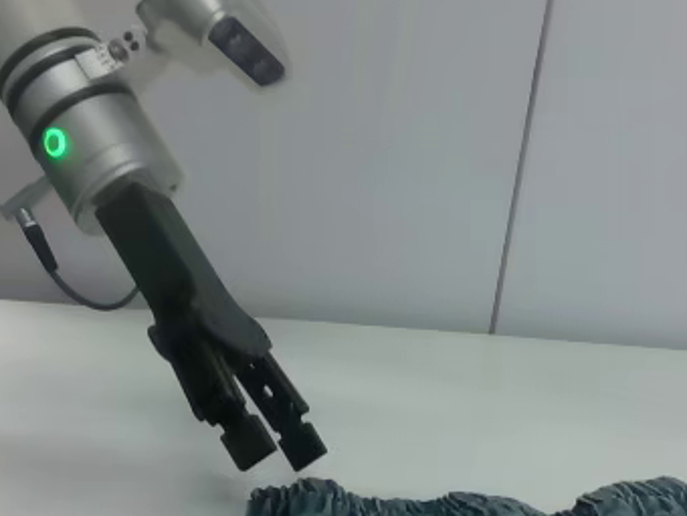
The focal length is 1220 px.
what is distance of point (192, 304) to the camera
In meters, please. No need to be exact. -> The depth is 0.54 meters.
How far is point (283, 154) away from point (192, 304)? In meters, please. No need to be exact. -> It comes to 0.35 meters.
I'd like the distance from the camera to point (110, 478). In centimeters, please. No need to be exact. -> It's about 60 centimeters away.
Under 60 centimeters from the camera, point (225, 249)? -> No
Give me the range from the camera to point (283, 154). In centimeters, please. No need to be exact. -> Close to 87 centimeters.
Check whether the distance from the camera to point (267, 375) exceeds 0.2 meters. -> Yes
